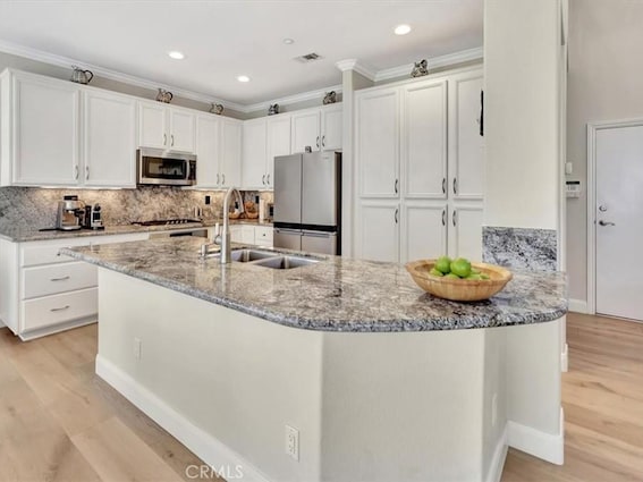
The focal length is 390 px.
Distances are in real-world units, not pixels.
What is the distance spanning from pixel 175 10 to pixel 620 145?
4.32 meters

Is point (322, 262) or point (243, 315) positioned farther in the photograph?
point (322, 262)

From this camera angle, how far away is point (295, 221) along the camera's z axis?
14.7 ft

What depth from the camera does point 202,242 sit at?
9.23 feet

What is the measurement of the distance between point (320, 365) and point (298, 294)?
0.26 m

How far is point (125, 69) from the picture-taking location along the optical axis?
13.5ft

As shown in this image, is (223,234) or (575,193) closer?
(223,234)

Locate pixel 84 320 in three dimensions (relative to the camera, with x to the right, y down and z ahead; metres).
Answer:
(-2.29, 0.77, 3.64)

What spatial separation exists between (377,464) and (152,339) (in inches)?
53.6

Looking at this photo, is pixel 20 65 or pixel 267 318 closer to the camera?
pixel 267 318

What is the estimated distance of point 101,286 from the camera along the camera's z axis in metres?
2.50

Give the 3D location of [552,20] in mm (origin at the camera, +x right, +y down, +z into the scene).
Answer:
(1033, -985, 1766)

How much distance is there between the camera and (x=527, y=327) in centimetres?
189

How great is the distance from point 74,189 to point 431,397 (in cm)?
415

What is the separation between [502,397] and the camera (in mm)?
1872

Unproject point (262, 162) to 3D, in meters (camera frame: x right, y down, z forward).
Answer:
(-0.81, -1.07, 5.25)

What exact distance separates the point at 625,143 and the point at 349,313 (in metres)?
4.22

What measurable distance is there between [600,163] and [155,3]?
4389 millimetres

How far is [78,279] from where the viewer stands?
3.50m

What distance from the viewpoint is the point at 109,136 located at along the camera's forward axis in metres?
3.93

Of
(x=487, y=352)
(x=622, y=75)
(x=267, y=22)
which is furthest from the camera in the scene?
(x=622, y=75)

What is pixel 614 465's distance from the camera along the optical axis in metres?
1.83

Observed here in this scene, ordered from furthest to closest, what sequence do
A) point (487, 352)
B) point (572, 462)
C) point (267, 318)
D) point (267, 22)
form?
point (267, 22) > point (572, 462) > point (487, 352) > point (267, 318)
